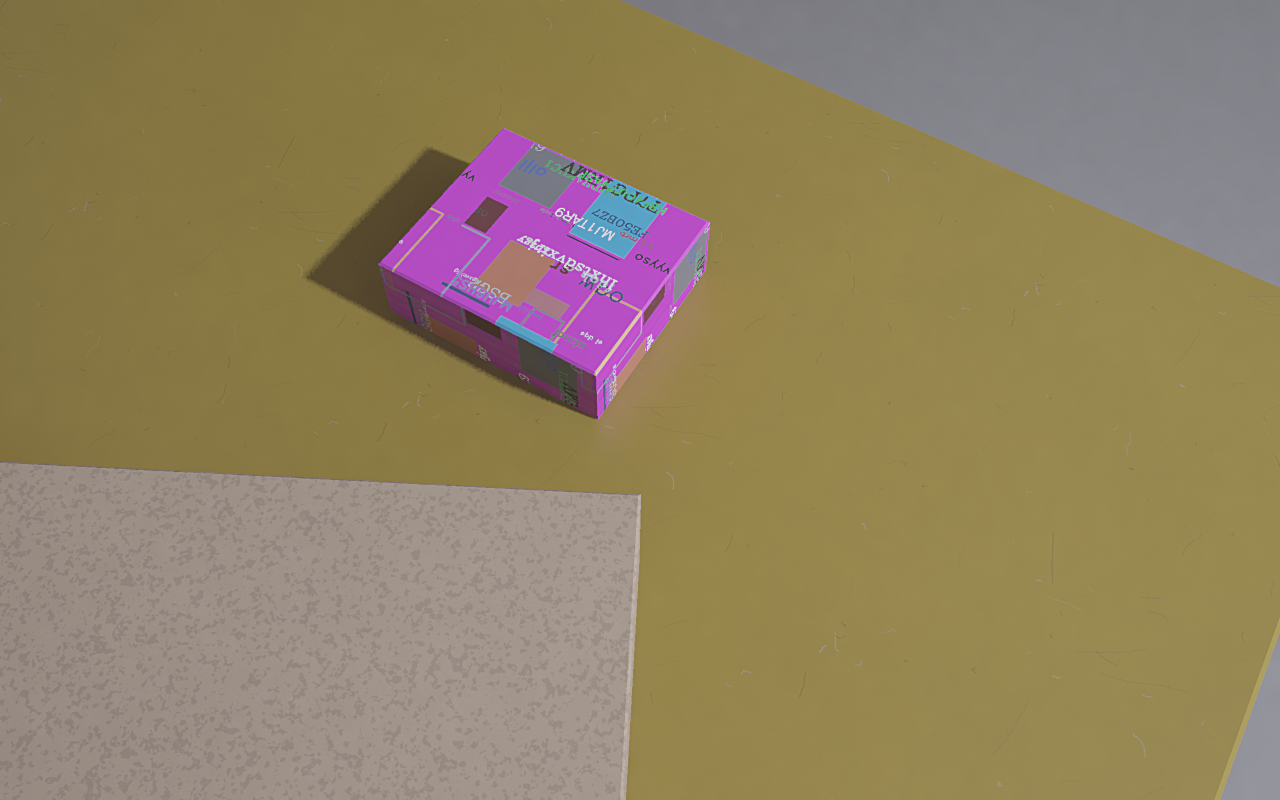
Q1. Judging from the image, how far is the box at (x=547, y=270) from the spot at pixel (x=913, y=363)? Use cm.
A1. ~13.1 cm.

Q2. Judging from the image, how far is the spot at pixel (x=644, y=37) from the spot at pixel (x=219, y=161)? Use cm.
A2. ~18.0 cm.

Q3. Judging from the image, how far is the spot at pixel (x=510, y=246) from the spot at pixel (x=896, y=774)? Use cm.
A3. ~20.7 cm.

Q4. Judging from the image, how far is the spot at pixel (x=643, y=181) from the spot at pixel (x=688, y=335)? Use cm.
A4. ~7.4 cm.

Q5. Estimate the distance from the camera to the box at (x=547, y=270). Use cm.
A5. ~38.5 cm.

